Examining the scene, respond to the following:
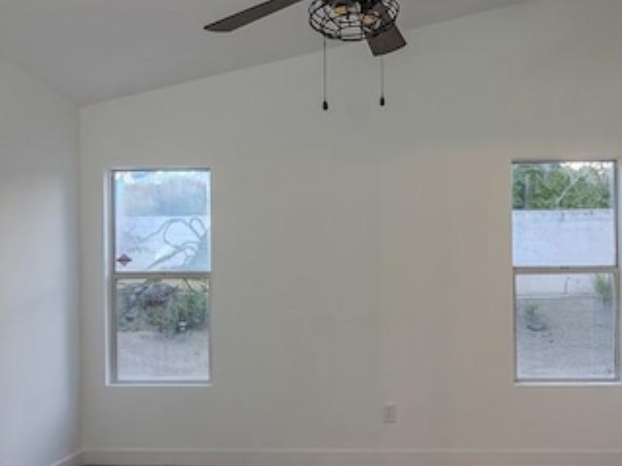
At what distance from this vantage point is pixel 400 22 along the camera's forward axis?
4110 mm

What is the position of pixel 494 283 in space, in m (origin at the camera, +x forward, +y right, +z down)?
(3.96, 1.24, 0.35)

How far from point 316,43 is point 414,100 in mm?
744

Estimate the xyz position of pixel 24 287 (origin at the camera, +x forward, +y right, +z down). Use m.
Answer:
(3.60, -1.68, 0.34)

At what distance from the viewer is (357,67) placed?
14.0ft

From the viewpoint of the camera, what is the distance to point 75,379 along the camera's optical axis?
4092 mm

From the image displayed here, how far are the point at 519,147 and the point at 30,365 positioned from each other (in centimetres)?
340

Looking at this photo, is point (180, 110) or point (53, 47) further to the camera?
point (180, 110)

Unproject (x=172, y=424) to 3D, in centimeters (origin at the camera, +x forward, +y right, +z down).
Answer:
(408, -96, 134)

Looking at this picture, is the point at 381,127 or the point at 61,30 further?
the point at 381,127

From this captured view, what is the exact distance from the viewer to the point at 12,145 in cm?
360

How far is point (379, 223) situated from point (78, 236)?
2089 mm

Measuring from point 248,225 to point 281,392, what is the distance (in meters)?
1.18

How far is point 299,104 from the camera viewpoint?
4.27 m

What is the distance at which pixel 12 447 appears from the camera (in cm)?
335

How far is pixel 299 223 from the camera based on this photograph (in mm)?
4163

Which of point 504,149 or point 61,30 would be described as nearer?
point 61,30

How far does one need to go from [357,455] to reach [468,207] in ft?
6.04

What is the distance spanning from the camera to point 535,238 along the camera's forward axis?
4049 millimetres

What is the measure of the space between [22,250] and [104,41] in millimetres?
1286

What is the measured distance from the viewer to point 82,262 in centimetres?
427
